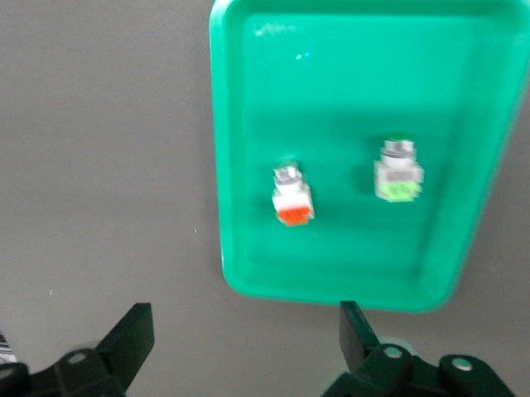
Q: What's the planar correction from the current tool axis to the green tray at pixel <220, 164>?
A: 37mm left and 86mm up.
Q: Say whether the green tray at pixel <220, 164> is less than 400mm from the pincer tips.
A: Yes.
